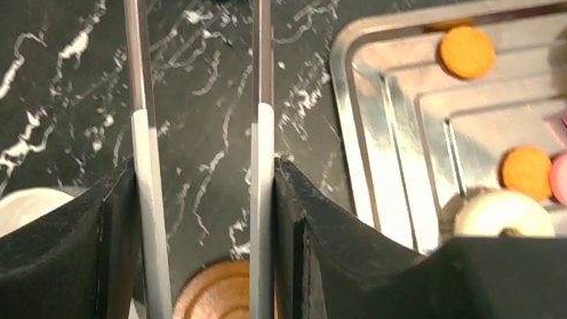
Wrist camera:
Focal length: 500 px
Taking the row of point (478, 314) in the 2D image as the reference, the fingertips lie above it.
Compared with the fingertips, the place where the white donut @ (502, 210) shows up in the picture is lower.
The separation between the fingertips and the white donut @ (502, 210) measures 0.296 meters.
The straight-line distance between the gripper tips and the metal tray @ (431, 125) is 0.298 meters.
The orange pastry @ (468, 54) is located 0.320 meters from the end effector's fingertips.
